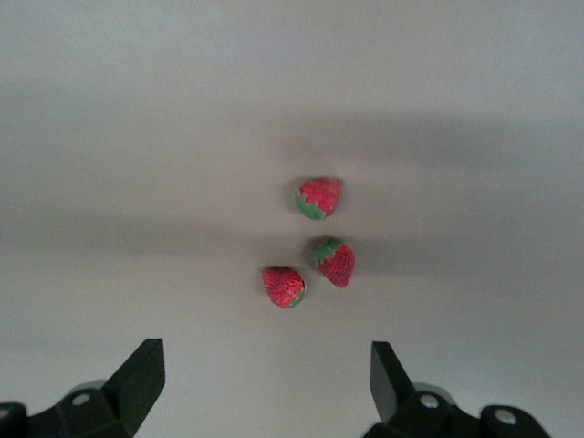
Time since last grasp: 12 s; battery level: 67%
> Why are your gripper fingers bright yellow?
They aren't yellow; they're black.
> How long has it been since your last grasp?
12 seconds
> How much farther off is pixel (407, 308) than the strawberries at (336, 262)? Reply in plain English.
It's 48mm deeper.
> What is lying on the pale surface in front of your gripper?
Strawberries
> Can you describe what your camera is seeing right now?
Three red strawberries with green tops lie on a plain pale grey surface, with two black gripper fingers at the bottom of the view.
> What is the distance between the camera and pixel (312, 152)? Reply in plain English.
It's about 262mm away.
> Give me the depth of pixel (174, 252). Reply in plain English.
Roughly 295mm from the viewpoint.
